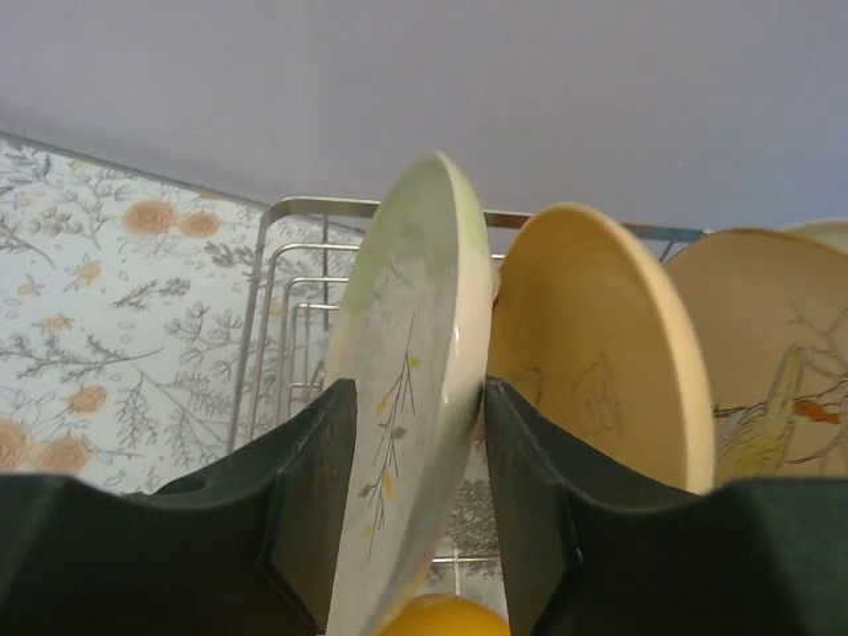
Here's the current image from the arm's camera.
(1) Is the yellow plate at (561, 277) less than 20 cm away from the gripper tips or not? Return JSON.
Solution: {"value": true}
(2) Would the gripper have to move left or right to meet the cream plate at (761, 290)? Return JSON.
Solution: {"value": "right"}
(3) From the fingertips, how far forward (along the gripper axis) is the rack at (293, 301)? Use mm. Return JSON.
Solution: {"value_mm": 190}
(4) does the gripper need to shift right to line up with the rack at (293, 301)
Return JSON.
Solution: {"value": false}
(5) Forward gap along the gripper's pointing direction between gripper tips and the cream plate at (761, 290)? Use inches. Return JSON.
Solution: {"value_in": 4.1}
